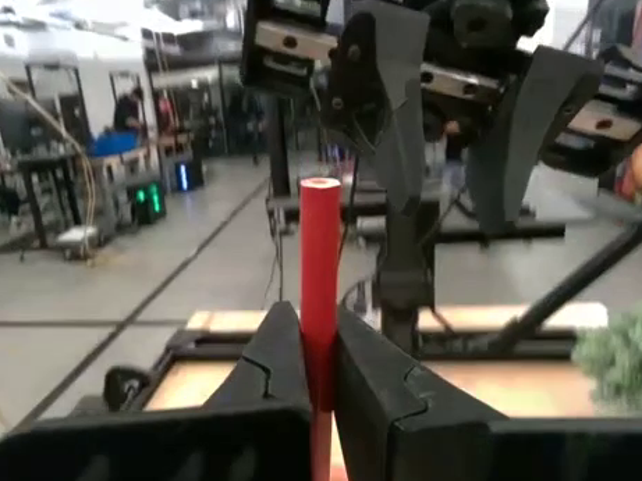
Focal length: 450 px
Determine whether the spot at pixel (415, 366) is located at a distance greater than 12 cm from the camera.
Nope
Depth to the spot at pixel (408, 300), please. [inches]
26.3 in
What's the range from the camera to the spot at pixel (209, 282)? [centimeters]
311.2 cm
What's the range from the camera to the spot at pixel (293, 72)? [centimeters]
21.2 cm
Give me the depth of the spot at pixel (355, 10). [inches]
6.6 in
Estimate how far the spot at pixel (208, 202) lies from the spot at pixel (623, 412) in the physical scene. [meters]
5.092 m
